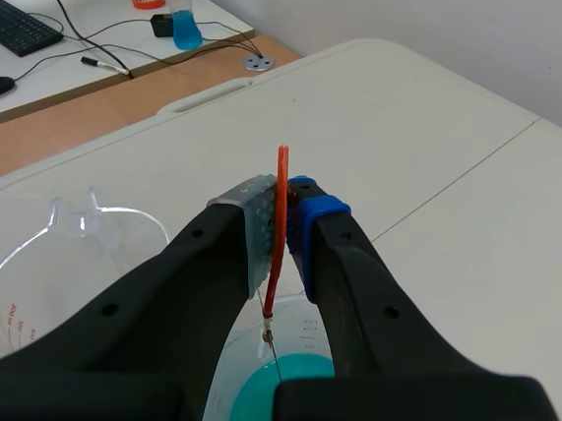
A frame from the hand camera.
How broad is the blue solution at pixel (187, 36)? 5.8 cm.
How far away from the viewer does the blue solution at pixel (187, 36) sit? 94.2 cm.
